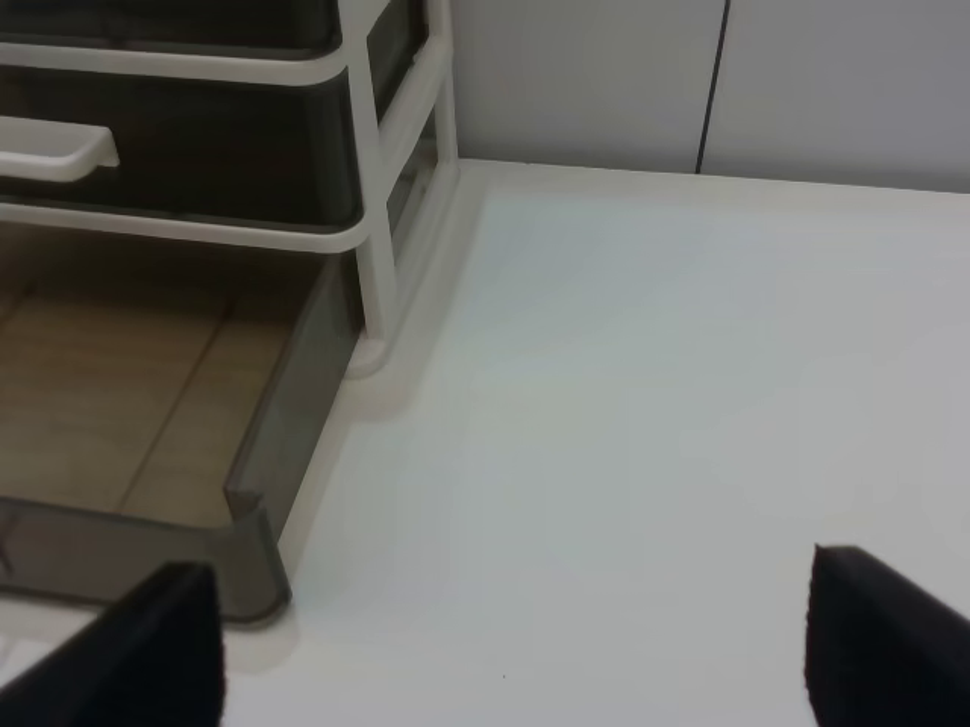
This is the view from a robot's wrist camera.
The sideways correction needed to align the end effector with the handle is 8 inches left.
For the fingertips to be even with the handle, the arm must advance 13 inches.
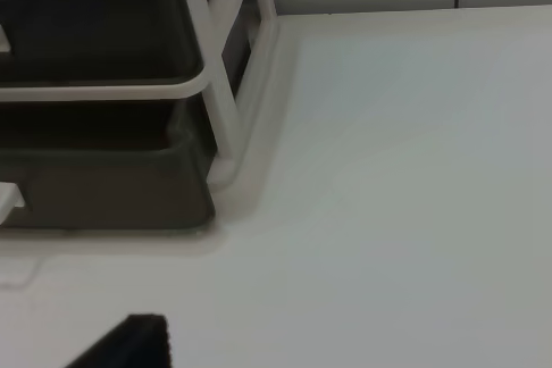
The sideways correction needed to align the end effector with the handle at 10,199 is 9 inches left.
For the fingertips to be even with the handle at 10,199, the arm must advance 13 inches.
